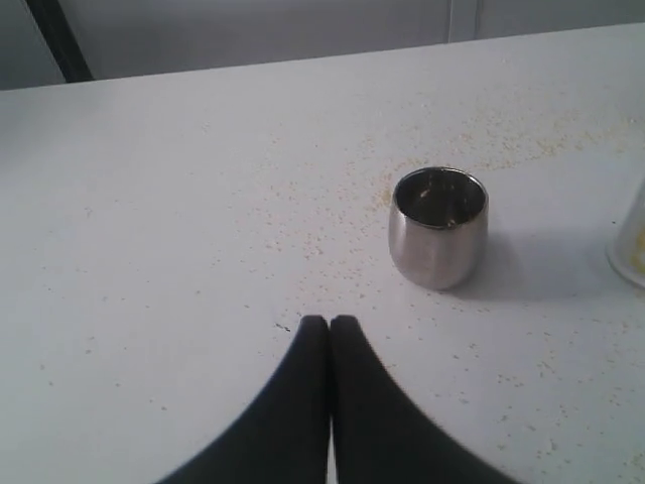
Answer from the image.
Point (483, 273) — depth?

Maybe 0.397 meters.

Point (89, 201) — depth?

Maybe 0.512 meters.

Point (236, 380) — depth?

Maybe 0.349 meters.

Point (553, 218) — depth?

Maybe 0.432 meters.

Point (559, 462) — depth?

Maybe 0.291 meters.

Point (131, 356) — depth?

Maybe 0.372 meters.

